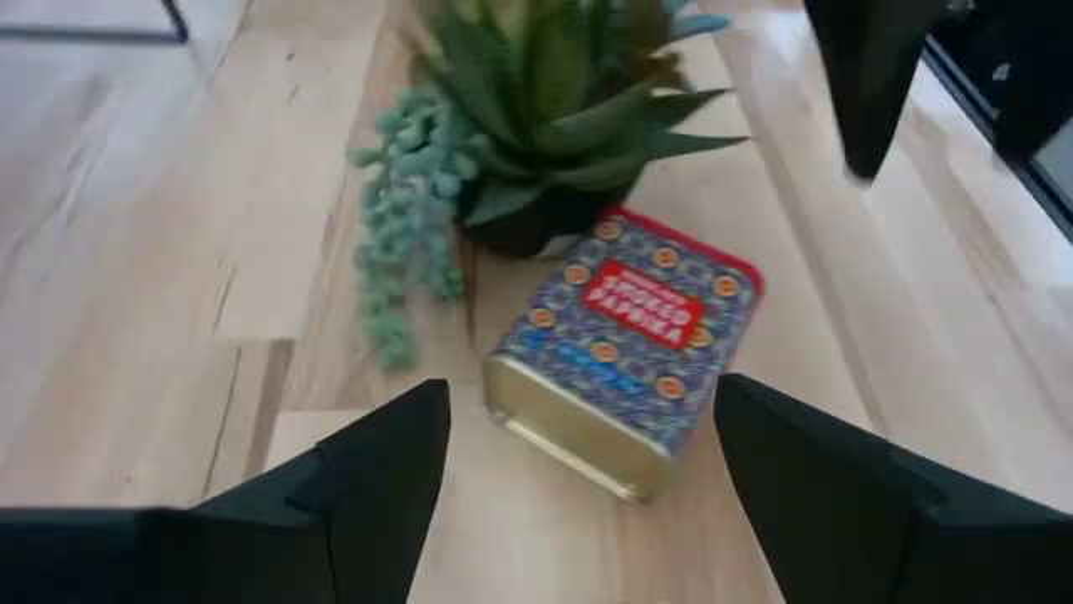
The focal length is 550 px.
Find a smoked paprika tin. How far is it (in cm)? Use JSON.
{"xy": [606, 363], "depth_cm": 16.6}
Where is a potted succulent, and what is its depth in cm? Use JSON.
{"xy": [527, 170], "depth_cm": 18.8}
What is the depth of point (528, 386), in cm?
16.9
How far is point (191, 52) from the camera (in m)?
0.332
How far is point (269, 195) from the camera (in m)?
0.263
